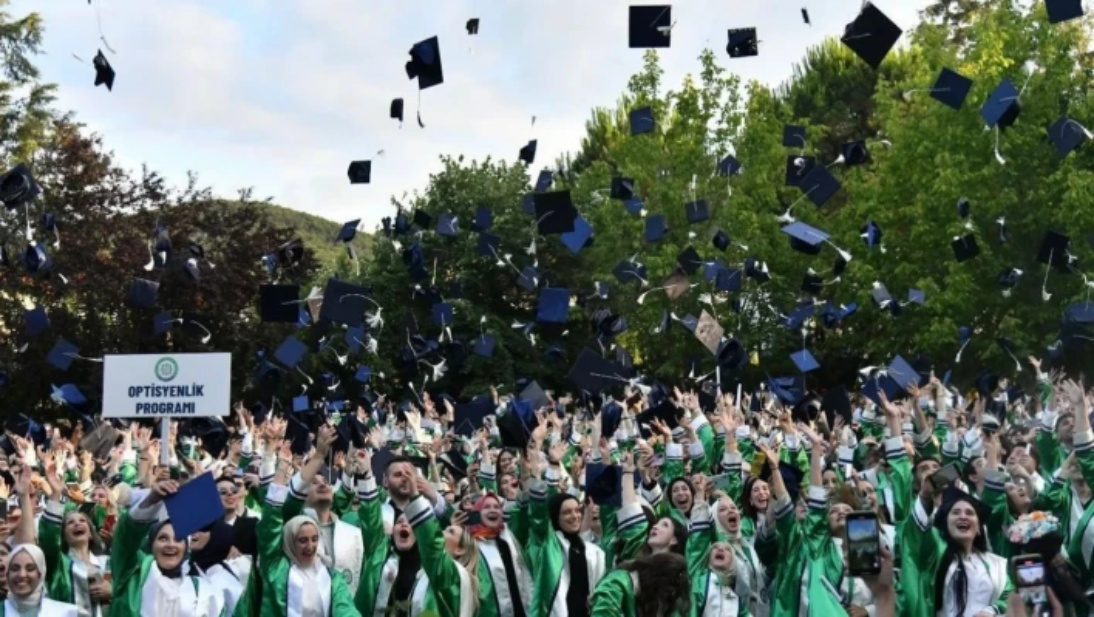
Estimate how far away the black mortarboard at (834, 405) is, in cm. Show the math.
Opposite edges: (833, 386), (833, 424)
True span ≈ 33.9 cm
Apparent span = 424 − 386 = 38 px
Focal length ≈ 1420 px
Depth = focal length × true span ÷ apparent span = 1420 × 33.9 ÷ 38 = 1266.8 cm
